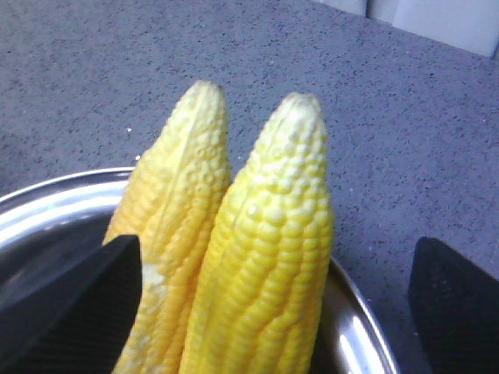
To be in line with the corn @ <251, 330>, the fingertips should slide 0.4 in to the left.
The vertical component of the corn @ <251, 330>'s offset from the gripper axis, in the wrist image, is 1.3 in down.
The left/right gap between the gripper fingers and the plate @ <51, 210> measures 4.5 in to the left.
Moving straight along its axis, the tool tip reaches the level of the corn @ <251, 330> after 0.5 in.
